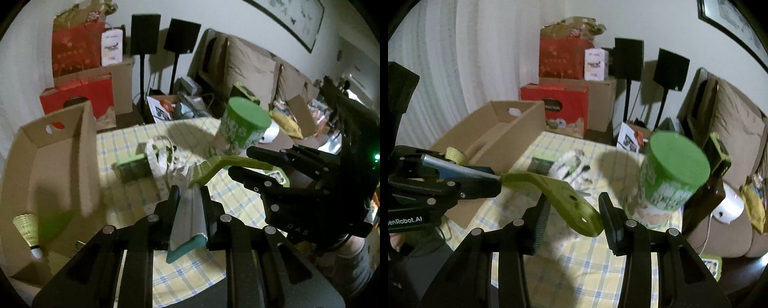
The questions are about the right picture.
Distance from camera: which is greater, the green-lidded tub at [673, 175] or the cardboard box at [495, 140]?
the cardboard box
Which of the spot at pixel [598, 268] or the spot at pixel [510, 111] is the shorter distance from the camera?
the spot at pixel [598, 268]
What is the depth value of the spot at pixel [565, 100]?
approximately 0.595m
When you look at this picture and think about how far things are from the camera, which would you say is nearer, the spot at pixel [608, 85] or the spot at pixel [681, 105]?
the spot at pixel [608, 85]
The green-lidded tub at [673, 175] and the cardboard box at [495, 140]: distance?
approximately 0.289m
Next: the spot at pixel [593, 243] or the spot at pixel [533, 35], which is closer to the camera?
the spot at pixel [593, 243]
